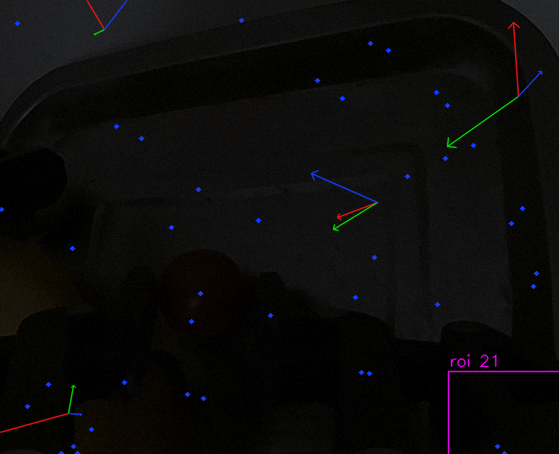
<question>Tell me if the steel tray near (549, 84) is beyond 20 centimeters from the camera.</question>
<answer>Nope.</answer>
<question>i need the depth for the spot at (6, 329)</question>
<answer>The spot at (6, 329) has a depth from the camera of 15.3 centimeters.</answer>
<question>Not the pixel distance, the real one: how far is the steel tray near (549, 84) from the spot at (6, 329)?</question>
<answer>The distance of the steel tray near (549, 84) from the spot at (6, 329) is about 16.0 centimeters.</answer>
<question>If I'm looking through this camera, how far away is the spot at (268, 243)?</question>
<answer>From the lens, the spot at (268, 243) is about 18.4 centimeters away.</answer>
